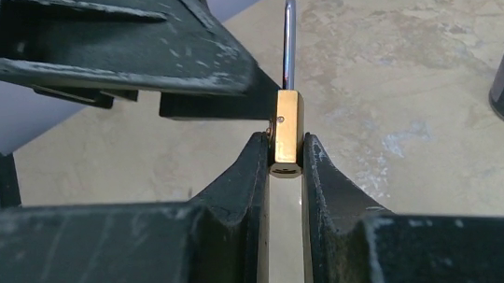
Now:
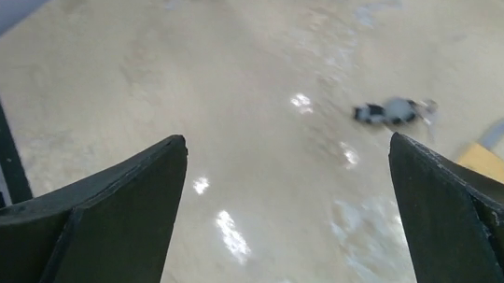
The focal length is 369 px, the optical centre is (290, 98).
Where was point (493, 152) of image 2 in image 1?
out of view
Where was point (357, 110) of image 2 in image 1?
hidden
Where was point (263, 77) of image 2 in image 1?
[295, 202]
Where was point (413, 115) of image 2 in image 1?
hidden
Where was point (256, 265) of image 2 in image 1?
out of view
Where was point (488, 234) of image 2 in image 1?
on the gripper
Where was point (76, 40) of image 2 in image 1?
[107, 149]
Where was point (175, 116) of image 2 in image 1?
hidden
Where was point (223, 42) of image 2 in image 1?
hidden
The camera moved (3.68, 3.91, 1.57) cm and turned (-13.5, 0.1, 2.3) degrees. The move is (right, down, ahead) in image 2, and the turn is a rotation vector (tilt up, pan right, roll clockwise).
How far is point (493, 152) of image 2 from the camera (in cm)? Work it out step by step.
Match in image 1: out of view, so can't triangulate
Depth by eye ≈ 32.4 cm
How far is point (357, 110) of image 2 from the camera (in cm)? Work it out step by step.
Match in image 1: hidden, so can't triangulate
Depth by eye ≈ 35.5 cm
